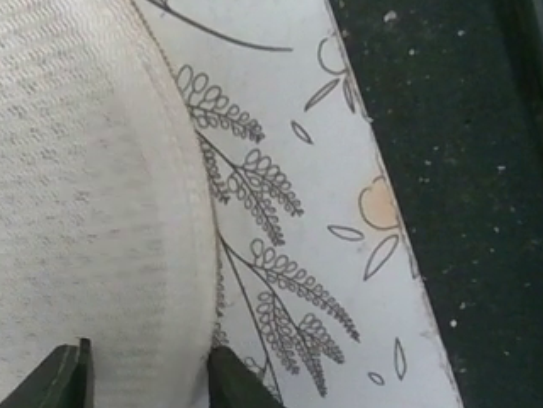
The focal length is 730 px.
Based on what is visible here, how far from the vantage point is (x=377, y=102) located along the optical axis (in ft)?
0.46

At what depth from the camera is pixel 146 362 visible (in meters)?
0.15

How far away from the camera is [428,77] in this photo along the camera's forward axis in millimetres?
138

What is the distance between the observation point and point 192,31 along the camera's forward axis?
0.430 ft

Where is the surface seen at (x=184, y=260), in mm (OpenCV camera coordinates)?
(-17, 11, 143)

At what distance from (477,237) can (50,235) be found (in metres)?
0.08

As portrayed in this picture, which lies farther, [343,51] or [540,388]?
[540,388]

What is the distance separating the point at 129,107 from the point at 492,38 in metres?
0.07

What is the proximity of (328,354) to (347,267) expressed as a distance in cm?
1.9

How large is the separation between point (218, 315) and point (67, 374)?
0.123ft

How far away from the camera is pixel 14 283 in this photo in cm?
14.2

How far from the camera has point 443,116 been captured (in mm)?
140

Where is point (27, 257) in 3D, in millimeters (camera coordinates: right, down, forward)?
(-49, 11, 140)

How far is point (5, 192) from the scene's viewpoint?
13.7 cm

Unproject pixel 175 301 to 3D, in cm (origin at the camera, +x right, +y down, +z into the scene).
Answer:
(-1.9, 2.0, 14.5)

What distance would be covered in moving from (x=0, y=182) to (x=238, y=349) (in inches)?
2.29

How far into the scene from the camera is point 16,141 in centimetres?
13.4

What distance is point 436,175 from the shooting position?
0.469 feet

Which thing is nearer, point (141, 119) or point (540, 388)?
point (141, 119)

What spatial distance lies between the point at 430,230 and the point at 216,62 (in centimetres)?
5.2
